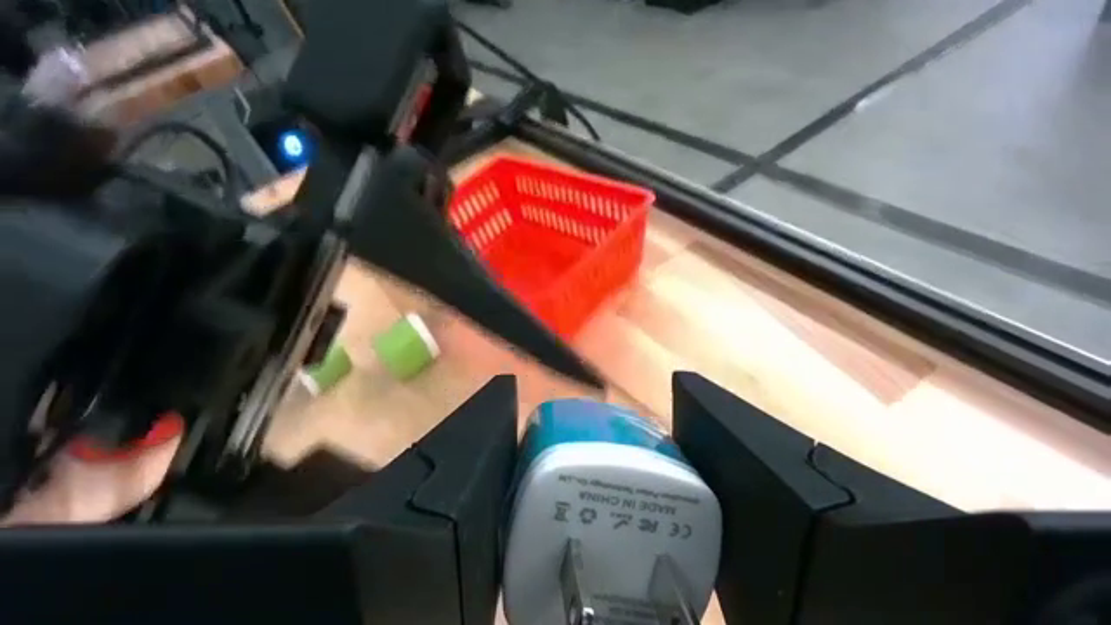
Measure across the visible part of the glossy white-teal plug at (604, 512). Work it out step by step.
Real size ≈ 2.9 cm
Endpoints: (509, 512), (721, 512)
Size in the image = 721 − 509 = 212 px
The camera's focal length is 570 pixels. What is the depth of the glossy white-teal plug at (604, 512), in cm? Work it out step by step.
Distance from the camera = focal length × real size / size in the image = 570 × 2.9 / 212 = 7.8 cm
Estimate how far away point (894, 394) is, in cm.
28.4
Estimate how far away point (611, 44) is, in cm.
306.6
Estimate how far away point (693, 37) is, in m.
2.861
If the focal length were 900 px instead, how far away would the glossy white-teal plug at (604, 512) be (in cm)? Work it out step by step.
Distance from the camera = focal length × real size / size in the image = 900 × 2.9 / 212 = 12.3 cm
